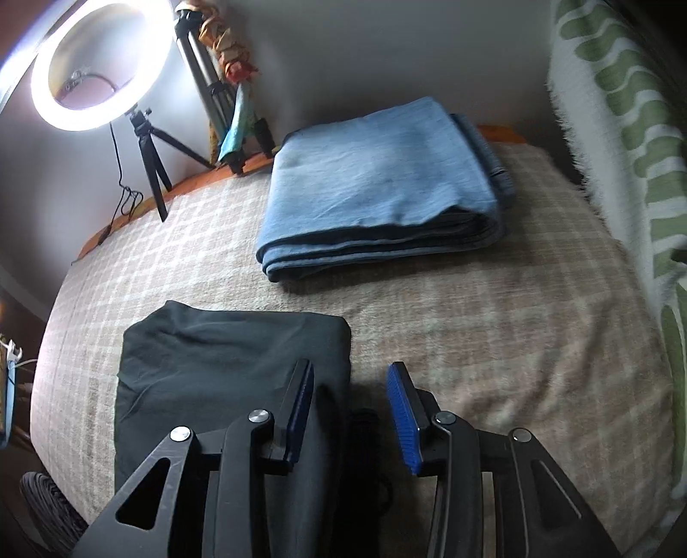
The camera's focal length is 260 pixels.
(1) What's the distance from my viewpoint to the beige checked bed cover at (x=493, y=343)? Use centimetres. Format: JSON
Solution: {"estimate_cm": 17.3}
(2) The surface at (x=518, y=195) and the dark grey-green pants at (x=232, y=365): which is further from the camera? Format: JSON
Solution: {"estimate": "surface at (x=518, y=195)"}
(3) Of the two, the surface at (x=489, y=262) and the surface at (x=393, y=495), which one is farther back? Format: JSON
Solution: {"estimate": "surface at (x=489, y=262)"}
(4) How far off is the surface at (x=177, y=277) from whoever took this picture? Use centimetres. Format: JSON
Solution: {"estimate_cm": 27.4}
